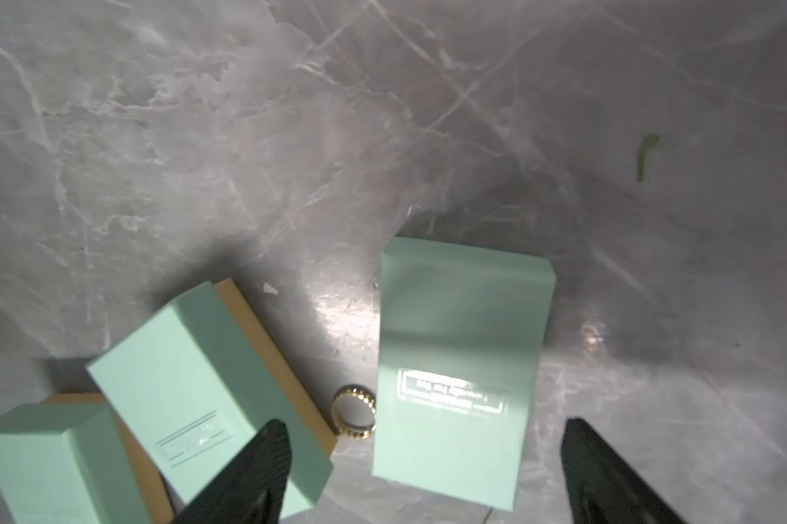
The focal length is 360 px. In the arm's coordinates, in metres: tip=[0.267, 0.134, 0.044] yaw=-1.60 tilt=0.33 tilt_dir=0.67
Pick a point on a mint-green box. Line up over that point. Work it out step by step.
Mint-green box: pixel (52, 448)
Spot straight below the gripper: (429, 394)
Gap right in the image ≈ -0.152 m
Gap up in the image ≈ -0.038 m
Image right, in the arm's axes = (cos(yaw), sin(yaw)) = (cos(-1.60), sin(-1.60)) = (-0.029, -1.000)
Image up, in the arm's axes = (-sin(yaw), cos(yaw)) = (1.000, -0.029)
Move = gap right * image right + gap up * image up = -0.152 * (-0.029, -1.000) + (-0.038) * (1.000, -0.029) = (-0.034, 0.153) m
New position = tip + move = (0.267, 0.134) + (-0.034, 0.153) = (0.233, 0.287) m
Length of the move = sqrt((-0.034)^2 + 0.153^2) = 0.157 m
Lined up before the move (within 0.02 m)? 0.157 >= 0.02, so no
